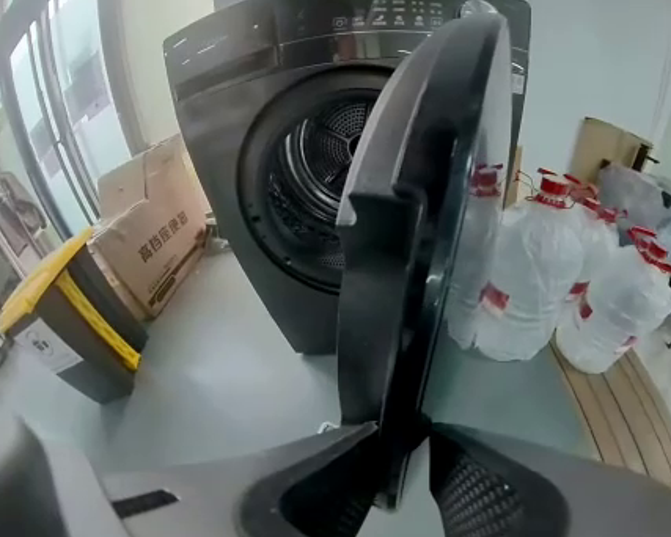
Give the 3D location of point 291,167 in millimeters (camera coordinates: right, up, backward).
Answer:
(-88, 191, -461)

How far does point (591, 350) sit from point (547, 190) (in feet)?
2.01

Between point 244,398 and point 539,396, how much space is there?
94.4 cm

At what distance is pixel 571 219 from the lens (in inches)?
14.54

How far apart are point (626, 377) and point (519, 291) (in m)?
0.75

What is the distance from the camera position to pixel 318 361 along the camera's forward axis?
2.554ft

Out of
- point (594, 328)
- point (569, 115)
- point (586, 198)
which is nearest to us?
point (594, 328)

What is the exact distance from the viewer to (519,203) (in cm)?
43.9

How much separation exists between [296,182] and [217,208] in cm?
16.7

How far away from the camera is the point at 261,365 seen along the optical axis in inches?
32.09

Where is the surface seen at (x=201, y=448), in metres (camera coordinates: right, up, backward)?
(-0.450, -0.516, -0.604)

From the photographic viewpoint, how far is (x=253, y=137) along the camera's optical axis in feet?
1.35

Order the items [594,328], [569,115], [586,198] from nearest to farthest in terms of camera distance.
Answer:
[594,328] → [586,198] → [569,115]

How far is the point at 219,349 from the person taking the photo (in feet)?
3.02

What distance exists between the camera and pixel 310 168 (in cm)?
46.6

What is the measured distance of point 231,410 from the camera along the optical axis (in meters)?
0.69

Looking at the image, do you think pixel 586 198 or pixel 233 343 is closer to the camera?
pixel 586 198

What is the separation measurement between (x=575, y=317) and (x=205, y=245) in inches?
79.40

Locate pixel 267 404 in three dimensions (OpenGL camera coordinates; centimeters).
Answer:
(-23.1, -40.8, -68.6)

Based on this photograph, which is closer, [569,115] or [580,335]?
[580,335]

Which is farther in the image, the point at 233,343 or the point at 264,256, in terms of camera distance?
the point at 233,343

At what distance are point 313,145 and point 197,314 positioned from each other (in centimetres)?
102.0

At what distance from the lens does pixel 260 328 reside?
962 millimetres
